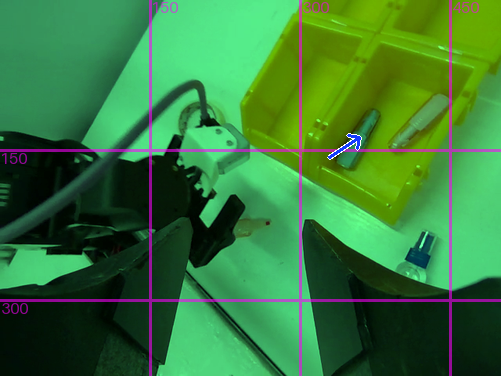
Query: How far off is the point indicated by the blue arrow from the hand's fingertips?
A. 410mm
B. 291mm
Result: B
